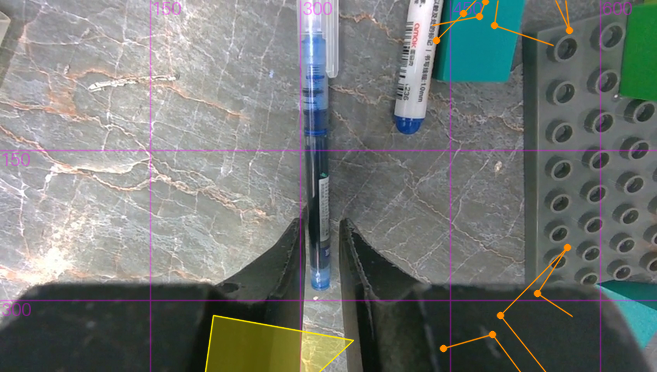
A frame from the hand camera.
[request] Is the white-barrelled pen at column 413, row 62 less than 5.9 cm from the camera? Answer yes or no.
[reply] no
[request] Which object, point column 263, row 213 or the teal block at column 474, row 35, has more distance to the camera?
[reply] point column 263, row 213
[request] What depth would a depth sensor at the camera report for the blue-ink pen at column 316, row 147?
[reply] roughly 13.2 cm
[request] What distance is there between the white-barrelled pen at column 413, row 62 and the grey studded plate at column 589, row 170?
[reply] roughly 9.2 cm
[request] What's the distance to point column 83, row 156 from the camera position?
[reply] roughly 13.6 cm
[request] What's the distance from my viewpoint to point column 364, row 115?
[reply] roughly 13.6 cm
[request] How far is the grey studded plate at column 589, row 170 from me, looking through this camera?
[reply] roughly 14.2 cm
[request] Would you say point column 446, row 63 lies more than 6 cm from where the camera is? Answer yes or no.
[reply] yes
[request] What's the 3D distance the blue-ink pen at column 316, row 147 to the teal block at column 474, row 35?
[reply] roughly 6.8 cm
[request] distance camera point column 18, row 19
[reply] roughly 11.6 cm
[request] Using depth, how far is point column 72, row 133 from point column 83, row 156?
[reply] roughly 1.0 cm
